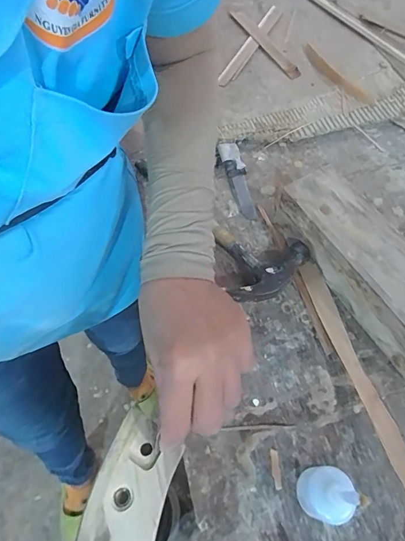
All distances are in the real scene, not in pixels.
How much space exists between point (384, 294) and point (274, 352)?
0.380 ft

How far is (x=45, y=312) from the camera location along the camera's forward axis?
319mm

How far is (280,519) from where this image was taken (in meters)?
0.330

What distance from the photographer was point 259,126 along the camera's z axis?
49.8 centimetres

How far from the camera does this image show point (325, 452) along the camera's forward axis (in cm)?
35.0

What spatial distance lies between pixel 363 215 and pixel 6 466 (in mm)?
1148

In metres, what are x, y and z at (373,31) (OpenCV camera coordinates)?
(0.285, -0.397, 0.583)

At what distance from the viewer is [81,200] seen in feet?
1.046

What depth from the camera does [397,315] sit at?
13.16 inches

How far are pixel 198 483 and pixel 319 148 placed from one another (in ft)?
1.319

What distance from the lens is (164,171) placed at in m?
0.316

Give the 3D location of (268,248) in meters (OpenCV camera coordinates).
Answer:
(0.076, -0.027, 0.435)

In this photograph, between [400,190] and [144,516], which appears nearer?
[144,516]

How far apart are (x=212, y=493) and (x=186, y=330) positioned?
15.7 centimetres

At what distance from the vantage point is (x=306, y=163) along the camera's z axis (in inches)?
19.11

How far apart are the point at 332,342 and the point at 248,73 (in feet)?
1.383

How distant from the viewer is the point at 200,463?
0.345m

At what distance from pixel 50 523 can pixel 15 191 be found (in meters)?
1.095

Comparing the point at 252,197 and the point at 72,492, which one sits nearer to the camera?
the point at 252,197

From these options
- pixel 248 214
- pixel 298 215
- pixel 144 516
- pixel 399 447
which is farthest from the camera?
pixel 248 214

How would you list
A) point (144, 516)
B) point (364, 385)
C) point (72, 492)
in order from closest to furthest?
point (144, 516) → point (364, 385) → point (72, 492)

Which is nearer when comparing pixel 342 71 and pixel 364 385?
pixel 364 385

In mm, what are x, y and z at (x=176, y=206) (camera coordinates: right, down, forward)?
(-21, -53, 304)
